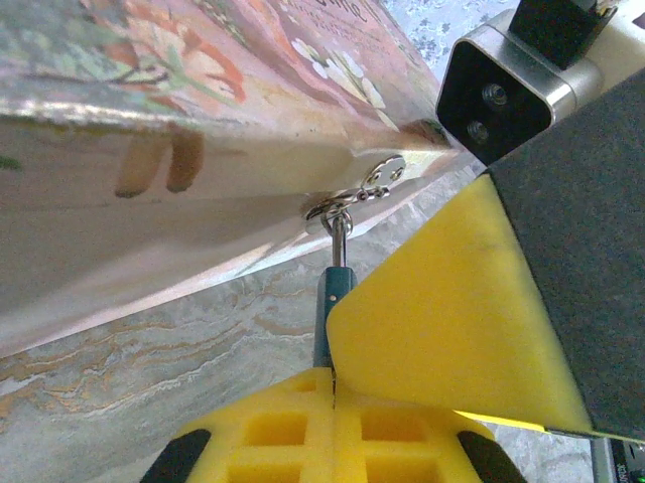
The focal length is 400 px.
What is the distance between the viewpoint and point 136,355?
0.377ft

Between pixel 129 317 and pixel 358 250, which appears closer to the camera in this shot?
pixel 129 317

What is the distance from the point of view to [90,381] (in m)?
0.103

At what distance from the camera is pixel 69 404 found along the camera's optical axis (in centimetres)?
9.7

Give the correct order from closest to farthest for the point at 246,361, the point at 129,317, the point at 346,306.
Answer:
the point at 346,306 → the point at 129,317 → the point at 246,361

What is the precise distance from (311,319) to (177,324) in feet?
0.206

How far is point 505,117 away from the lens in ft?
0.405

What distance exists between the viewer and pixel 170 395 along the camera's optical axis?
0.379 ft

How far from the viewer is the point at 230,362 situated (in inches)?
5.32

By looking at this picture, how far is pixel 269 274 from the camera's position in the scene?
17.0 centimetres

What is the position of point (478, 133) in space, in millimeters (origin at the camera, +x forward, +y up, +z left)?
(136, 38, -52)

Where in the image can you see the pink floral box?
(253, 60)

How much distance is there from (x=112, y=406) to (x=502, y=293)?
0.102m

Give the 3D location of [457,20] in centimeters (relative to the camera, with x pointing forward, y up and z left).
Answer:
(58.5, 33.2, -19.4)

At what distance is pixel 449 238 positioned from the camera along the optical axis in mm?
56

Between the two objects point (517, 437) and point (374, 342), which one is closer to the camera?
point (374, 342)

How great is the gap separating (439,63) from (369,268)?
504 mm

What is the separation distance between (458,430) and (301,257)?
13.5cm
